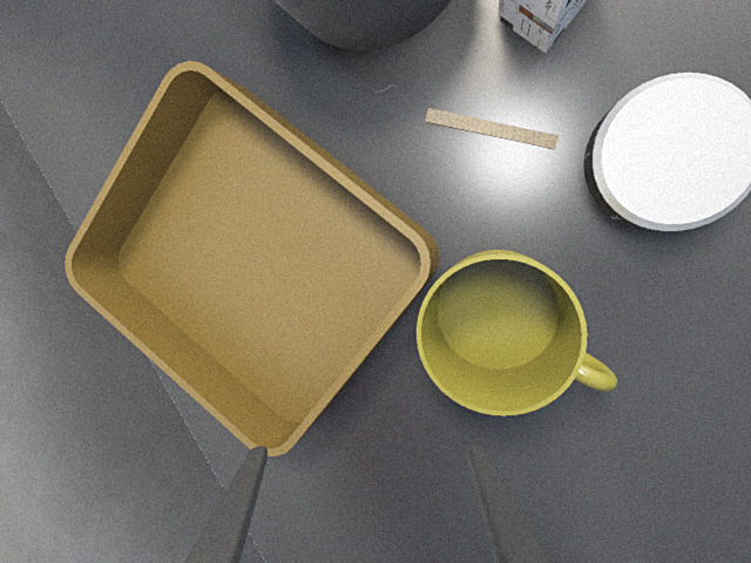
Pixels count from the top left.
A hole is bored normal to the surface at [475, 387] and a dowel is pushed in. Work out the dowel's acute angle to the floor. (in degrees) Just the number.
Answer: 1
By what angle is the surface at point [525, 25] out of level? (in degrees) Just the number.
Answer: 90
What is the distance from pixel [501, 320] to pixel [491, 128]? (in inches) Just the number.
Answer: 5.0
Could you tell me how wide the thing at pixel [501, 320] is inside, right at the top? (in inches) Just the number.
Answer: 3.3
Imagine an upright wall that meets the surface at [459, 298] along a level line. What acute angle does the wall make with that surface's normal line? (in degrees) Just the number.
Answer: 0
